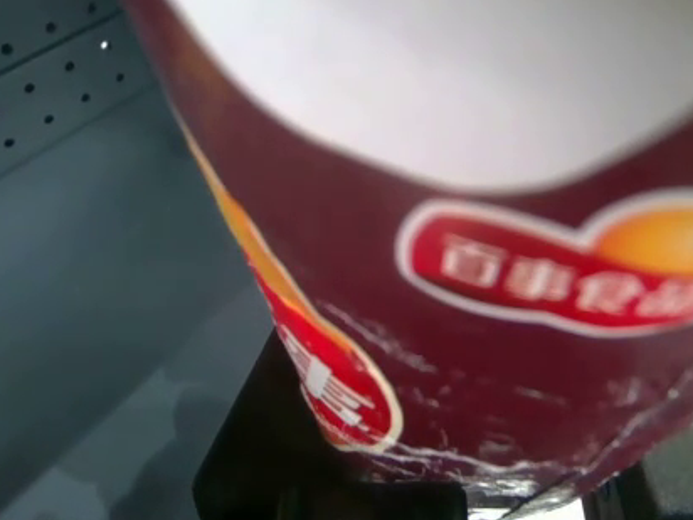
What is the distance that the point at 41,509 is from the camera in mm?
244

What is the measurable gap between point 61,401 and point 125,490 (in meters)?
0.052

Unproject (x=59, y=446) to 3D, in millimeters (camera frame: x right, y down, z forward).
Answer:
(-122, 81, 257)

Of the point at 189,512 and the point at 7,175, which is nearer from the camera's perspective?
the point at 189,512

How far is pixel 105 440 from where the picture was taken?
0.259 meters

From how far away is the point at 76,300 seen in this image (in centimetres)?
29.3

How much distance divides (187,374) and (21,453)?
0.239 ft

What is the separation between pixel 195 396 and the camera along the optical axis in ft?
0.883

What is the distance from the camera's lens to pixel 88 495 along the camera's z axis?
0.247 meters

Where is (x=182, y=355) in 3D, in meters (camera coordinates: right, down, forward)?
(-0.077, 0.046, 0.279)

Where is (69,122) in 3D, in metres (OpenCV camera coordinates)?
(-0.157, -0.080, 0.339)

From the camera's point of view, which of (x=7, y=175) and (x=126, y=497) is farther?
(x=7, y=175)

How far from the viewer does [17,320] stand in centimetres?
28.7

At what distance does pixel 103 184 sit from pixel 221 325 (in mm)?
113

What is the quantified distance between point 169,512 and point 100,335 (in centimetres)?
9.1

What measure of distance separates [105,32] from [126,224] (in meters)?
0.109

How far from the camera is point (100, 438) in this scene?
25.9 cm

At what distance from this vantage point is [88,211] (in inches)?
12.58

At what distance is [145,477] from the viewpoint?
251 millimetres

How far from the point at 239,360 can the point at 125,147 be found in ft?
0.506

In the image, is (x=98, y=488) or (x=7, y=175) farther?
(x=7, y=175)
